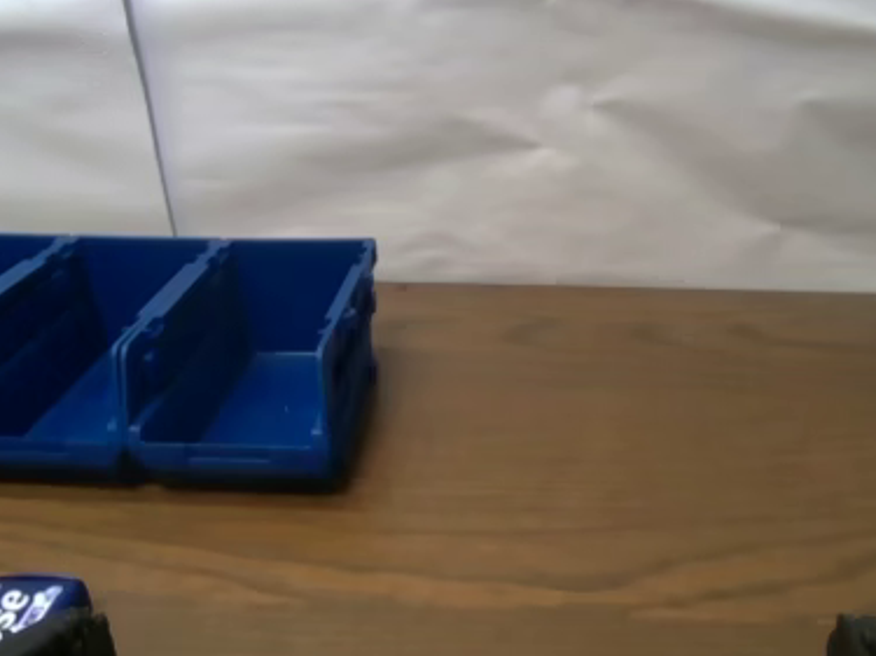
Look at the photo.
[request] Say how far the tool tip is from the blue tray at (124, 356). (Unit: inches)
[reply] 12.1 in
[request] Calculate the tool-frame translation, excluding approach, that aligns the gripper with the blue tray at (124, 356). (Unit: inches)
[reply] left: 6.7 in / down: 3.3 in
